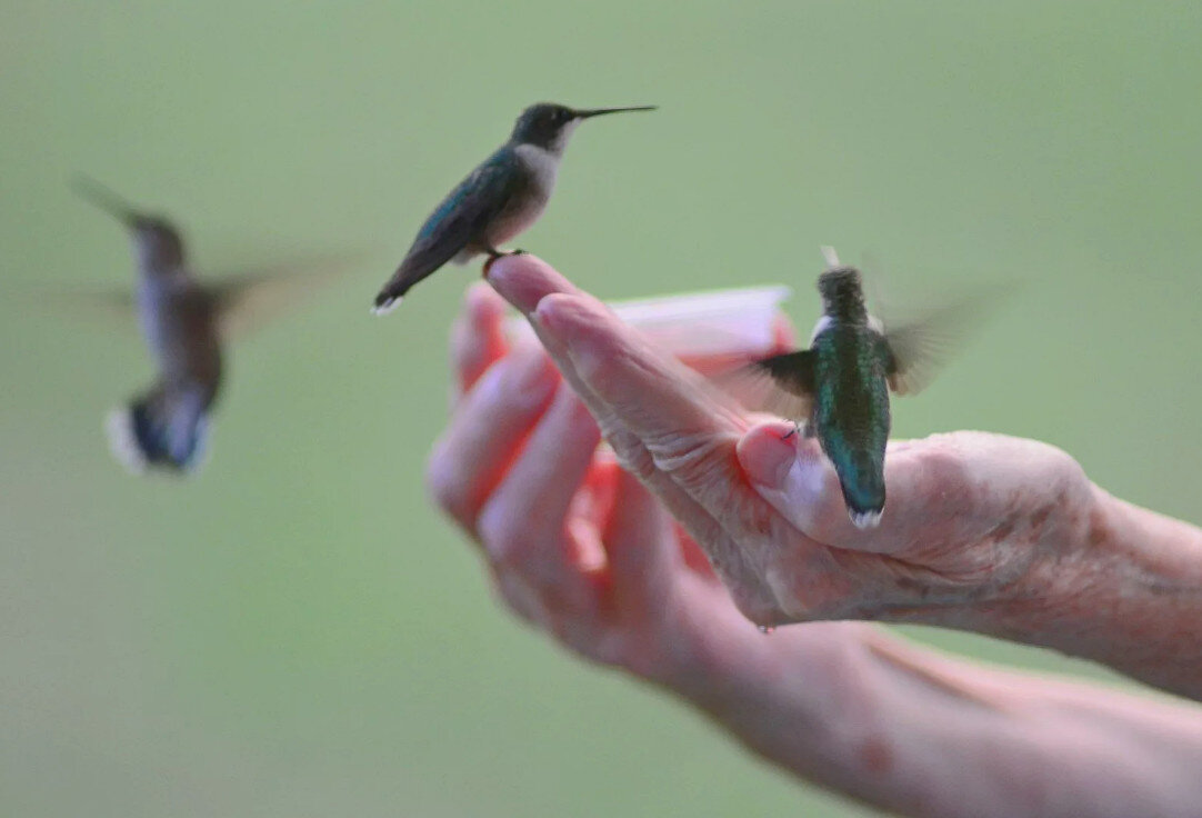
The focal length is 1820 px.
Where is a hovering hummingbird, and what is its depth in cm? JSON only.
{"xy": [176, 337], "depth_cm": 45.3}
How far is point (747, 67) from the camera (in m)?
0.586
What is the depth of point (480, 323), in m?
0.489
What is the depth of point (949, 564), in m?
0.310
